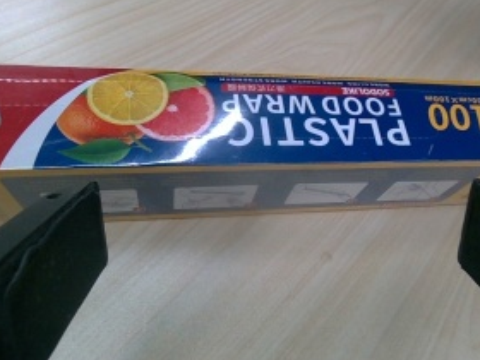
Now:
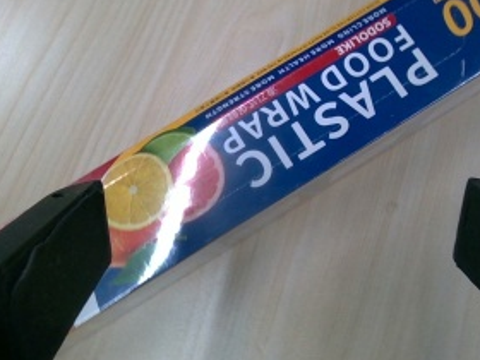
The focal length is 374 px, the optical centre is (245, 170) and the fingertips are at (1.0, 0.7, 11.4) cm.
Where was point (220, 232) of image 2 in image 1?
[185, 162]
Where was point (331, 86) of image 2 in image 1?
[327, 109]
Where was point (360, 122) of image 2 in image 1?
[338, 144]
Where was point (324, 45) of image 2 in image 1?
[334, 83]
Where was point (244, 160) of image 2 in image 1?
[233, 121]
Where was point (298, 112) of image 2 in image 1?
[294, 112]
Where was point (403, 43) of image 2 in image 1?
[393, 111]
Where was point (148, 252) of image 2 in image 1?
[110, 146]
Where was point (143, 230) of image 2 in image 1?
[117, 127]
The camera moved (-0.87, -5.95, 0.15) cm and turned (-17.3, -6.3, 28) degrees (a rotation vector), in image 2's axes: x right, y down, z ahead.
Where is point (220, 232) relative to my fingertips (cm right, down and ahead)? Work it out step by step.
Same point in image 1: (185, 162)
Lens distortion: small
Without the rotation = (185, 162) rotated by (17.3, 6.3, -28) degrees = (199, 71)
Disparity in y = 71 − 232 = -161 px
Pixels from centre = 71 − 170 = -99 px
Depth = (focal length × move down − pixels from centre × move ahead) ÷ disparity = (374 × (-5.95) − (-99) × 0.15) ÷ (-161) = (-2225.3 − (-14.85)) ÷ (-161) = -2210.45 ÷ (-161) = 13.7 cm
Right of the camera = (x − centre x) × depth ÷ focal length = (220 − 245) × 13.7 ÷ 374 = -0.9 cm
Down from the camera = (y − centre y) × depth ÷ focal length = (232 − 170) × 13.7 ÷ 374 = 2.3 cm
Offset = (right, down, depth) − fingertips = (-0.9, 2.3, 13.7) − (1.0, 0.7, 11.4) = (-1.9, 1.6, 2.3) cm
Between the fingers? no
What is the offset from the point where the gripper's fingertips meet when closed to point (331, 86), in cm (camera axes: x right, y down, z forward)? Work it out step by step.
Same point in image 1: (327, 109)
Lens distortion: small
Without the rotation = (327, 109) rotated by (17.3, 6.3, -28) degrees = (308, -65)
Disparity in y = -65 − 86 = -151 px
Pixels from centre = -65 − 170 = -235 px
Depth = (focal length × move down − pixels from centre × move ahead) ÷ disparity = (374 × (-5.95) − (-235) × 0.15) ÷ (-151) = (-2225.3 − (-35.25)) ÷ (-151) = -2190.05 ÷ (-151) = 14.5 cm
Right of the camera = (x − centre x) × depth ÷ focal length = (331 − 245) × 14.5 ÷ 374 = 3.3 cm
Down from the camera = (y − centre y) × depth ÷ focal length = (86 − 170) × 14.5 ÷ 374 = -3.3 cm
Offset = (right, down, depth) − fingertips = (3.3, -3.3, 14.5) − (1.0, 0.7, 11.4) = (2.3, -4.0, 3.1) cm
Between the fingers? no
